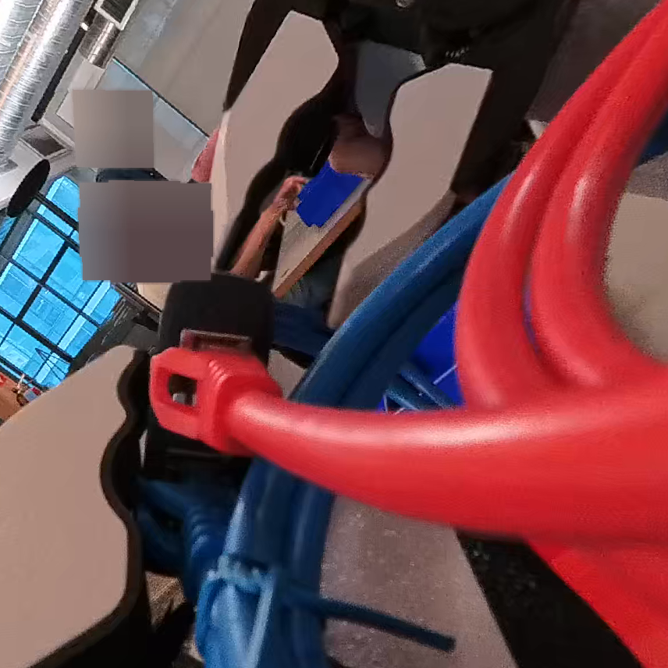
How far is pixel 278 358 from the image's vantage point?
125 millimetres

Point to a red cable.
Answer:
(495,456)

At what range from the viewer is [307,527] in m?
0.073

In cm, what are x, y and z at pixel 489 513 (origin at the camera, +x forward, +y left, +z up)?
(4.2, -0.9, -1.1)

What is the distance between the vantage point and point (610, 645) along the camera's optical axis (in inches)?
2.93

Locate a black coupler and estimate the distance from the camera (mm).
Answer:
[215,310], 104 mm

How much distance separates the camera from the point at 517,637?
7.3 cm

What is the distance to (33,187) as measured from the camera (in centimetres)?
358.2

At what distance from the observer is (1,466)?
0.271ft

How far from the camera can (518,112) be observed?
22.3 cm

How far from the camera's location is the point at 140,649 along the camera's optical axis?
7.0 cm
